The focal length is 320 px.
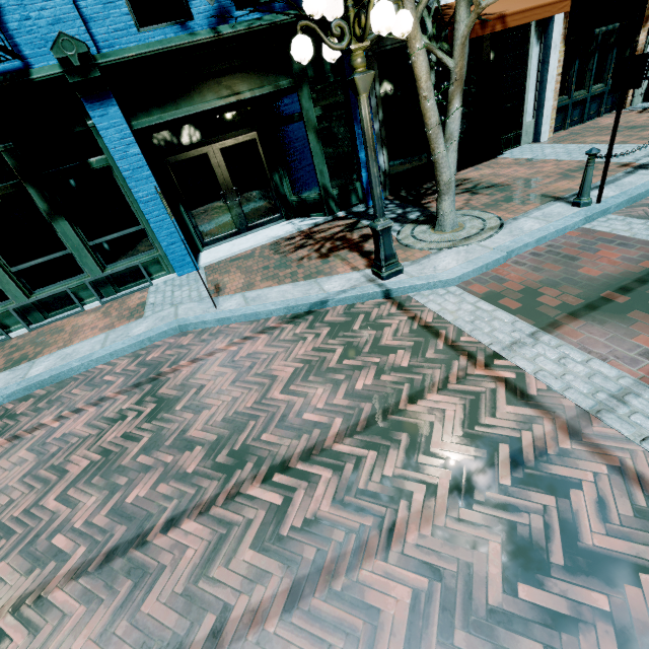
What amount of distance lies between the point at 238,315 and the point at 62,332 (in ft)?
13.4

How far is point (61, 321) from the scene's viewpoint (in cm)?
702

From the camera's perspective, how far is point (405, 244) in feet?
19.5

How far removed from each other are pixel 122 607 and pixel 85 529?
928 mm

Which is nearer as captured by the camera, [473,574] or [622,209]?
[473,574]

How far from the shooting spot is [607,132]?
29.0 ft

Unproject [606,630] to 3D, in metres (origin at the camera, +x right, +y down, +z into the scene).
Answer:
(1.50, 1.63, 1.73)

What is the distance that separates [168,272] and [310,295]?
4.21 m

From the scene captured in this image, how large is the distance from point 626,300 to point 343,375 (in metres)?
3.29

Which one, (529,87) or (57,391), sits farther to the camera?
(529,87)

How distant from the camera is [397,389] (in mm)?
3406

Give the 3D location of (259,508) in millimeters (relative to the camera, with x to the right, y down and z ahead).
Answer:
(-548, 1542, 2719)

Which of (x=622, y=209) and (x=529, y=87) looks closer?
(x=622, y=209)

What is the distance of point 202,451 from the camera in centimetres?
335

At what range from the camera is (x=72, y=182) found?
6273mm

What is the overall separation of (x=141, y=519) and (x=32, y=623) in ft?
2.85

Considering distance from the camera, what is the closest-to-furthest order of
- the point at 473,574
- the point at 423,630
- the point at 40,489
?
the point at 423,630 < the point at 473,574 < the point at 40,489

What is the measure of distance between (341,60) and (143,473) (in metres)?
8.24

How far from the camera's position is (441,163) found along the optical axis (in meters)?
5.34

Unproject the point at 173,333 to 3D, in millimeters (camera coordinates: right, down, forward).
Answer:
(-2578, 148, 5555)

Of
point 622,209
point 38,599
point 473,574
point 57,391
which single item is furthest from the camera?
point 622,209

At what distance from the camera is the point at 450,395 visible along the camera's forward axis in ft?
10.4

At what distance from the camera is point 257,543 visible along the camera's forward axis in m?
2.50
